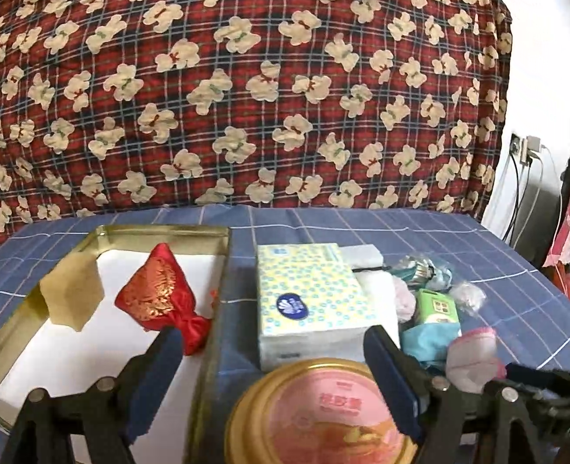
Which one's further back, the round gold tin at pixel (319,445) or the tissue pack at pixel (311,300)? tissue pack
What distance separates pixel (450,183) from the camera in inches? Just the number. 24.3
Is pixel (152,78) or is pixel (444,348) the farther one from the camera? pixel (152,78)
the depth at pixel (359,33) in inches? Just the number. 16.3
